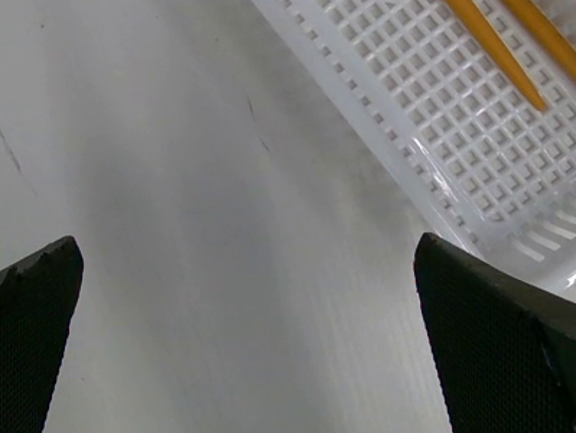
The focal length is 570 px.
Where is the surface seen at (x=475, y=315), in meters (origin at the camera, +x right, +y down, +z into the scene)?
(0.036, 0.019, 0.113)

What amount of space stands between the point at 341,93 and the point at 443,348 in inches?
4.94

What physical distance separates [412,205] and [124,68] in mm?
148

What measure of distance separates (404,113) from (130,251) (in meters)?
0.143

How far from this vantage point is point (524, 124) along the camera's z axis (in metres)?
0.246

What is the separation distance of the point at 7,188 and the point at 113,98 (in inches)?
2.78

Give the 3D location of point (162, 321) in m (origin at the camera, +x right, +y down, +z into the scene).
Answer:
(-0.060, 0.050, 0.270)

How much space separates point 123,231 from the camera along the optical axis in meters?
0.268

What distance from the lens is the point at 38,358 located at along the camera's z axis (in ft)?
0.389

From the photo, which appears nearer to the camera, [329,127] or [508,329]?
[508,329]

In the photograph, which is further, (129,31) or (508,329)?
(129,31)

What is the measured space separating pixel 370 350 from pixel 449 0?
0.520ft

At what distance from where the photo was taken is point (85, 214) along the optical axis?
268 mm

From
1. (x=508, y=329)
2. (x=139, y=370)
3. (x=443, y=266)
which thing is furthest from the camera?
(x=139, y=370)

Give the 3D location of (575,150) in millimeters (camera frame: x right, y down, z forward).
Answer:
(122, -28, 245)

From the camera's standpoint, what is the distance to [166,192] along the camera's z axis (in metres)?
0.264

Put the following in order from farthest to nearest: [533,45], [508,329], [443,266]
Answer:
[533,45], [443,266], [508,329]

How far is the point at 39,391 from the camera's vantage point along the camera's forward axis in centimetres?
12.0

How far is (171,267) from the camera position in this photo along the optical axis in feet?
0.876

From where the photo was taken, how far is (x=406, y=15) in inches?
9.79

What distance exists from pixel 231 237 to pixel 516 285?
0.168 m

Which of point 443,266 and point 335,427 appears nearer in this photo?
point 443,266

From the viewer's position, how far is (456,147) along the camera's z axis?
0.250m
